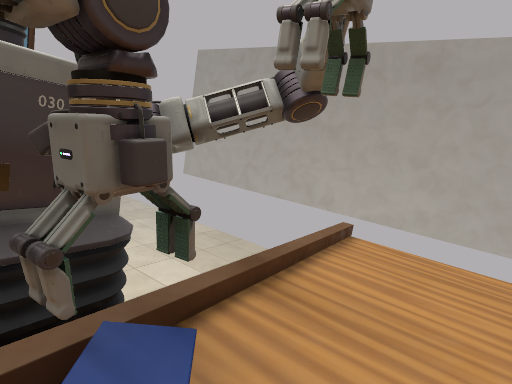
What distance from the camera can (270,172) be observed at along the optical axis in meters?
7.441

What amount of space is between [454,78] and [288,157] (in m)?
3.389

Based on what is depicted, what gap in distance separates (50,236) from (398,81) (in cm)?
659.2

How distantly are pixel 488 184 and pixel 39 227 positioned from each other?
20.689ft

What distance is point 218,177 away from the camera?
8.337 meters

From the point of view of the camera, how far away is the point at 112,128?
0.235 meters

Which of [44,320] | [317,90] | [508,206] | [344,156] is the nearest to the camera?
[44,320]

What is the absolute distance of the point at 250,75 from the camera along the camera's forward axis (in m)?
7.644

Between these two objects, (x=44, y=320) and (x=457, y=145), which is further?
(x=457, y=145)

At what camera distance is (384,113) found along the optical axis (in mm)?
5987

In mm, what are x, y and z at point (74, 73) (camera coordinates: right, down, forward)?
(-136, -89, 237)

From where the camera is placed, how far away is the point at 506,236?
5.045 m

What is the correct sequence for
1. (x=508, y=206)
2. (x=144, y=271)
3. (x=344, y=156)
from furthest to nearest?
(x=344, y=156) → (x=508, y=206) → (x=144, y=271)

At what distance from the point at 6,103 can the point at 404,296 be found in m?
0.774

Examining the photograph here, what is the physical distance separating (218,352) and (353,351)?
194 mm

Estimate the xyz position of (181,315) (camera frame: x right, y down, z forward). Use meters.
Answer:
(-0.107, 0.177, 0.451)

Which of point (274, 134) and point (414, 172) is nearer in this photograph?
point (414, 172)

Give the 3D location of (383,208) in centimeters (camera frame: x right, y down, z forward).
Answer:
(245.1, 31.7, 606.6)

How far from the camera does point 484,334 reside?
559 mm

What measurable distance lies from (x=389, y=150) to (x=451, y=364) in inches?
237.65

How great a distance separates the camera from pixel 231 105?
677 mm

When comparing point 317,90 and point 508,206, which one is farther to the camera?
point 508,206

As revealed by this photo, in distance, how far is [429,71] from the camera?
5.547 meters
